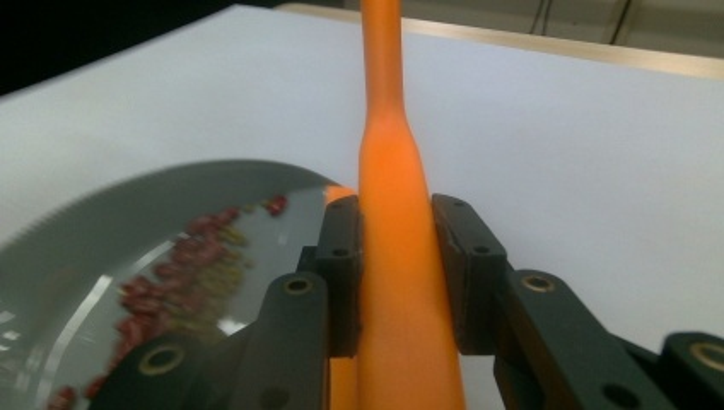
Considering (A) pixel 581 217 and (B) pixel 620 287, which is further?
(A) pixel 581 217

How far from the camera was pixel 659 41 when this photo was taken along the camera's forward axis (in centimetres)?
114.2

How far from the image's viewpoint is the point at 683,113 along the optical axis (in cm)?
25.5

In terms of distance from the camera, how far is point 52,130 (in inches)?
11.71

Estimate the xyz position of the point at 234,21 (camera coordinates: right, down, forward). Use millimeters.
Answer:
(-161, -233, 471)

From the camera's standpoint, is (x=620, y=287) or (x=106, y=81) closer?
(x=620, y=287)

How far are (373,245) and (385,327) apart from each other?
0.022m

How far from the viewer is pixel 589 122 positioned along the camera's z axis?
0.836 ft

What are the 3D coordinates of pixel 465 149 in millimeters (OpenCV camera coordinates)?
(68, -35, 241)

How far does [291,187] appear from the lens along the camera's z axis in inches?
8.79

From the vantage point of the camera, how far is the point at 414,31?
454 millimetres

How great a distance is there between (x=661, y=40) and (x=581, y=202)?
133.3 cm

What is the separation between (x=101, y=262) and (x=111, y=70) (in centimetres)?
29.1

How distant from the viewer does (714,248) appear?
17.3cm

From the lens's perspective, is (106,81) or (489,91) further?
(106,81)

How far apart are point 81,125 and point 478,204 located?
31.6 cm

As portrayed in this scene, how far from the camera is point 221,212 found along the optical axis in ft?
0.695

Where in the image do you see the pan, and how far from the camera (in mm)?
[103,222], 182 mm
